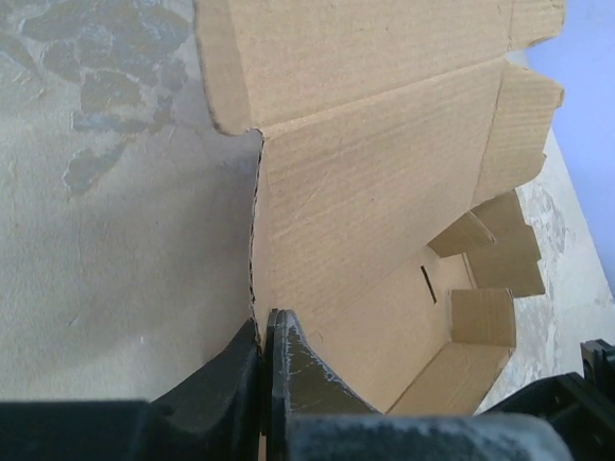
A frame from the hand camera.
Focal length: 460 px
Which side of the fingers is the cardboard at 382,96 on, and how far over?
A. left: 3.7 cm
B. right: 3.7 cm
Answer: B.
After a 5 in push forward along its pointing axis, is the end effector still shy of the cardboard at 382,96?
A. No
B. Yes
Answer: A.
